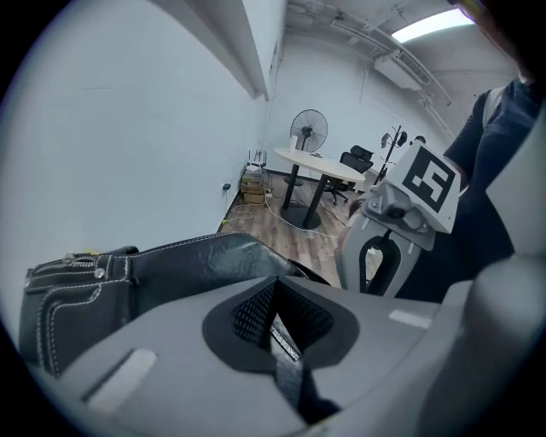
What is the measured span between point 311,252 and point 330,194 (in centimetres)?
163.3

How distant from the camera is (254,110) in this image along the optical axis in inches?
53.24

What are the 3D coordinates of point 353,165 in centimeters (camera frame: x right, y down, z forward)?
(108.0, -69.6, 151.4)

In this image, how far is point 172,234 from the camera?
473 mm

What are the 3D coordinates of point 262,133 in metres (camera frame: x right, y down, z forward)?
(-0.205, -1.473, 2.047)

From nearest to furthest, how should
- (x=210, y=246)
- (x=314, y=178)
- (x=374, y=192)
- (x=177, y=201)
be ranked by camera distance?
1. (x=210, y=246)
2. (x=374, y=192)
3. (x=177, y=201)
4. (x=314, y=178)

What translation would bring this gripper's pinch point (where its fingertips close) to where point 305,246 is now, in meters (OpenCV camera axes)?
(0.308, 0.243, 1.125)

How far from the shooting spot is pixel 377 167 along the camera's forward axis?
223.9 cm

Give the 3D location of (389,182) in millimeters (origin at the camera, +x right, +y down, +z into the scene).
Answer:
(120, -36, 105)

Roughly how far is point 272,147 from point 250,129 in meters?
0.830

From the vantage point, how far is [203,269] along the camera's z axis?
10.1 cm

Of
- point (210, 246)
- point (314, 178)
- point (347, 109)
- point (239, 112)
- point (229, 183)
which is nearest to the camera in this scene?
point (210, 246)

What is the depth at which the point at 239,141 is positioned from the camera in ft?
3.763

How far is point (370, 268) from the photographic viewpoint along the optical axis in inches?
42.77

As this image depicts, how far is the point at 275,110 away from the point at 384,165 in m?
2.103

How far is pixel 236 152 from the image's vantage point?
1173 millimetres

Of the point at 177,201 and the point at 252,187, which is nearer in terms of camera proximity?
the point at 177,201

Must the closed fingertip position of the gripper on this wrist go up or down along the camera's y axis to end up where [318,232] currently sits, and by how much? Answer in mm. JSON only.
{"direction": "down", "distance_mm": 134}

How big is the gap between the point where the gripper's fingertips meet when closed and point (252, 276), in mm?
29

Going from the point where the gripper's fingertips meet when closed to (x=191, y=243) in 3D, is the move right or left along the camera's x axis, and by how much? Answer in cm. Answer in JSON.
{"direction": "left", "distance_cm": 8.5}

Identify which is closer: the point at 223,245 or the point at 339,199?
the point at 223,245

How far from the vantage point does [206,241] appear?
0.376ft

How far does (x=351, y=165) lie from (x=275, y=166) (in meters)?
1.396

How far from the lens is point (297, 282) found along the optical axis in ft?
0.309

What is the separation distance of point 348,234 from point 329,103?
265.2 cm

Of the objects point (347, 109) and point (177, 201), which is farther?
point (347, 109)

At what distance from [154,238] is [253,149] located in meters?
1.934
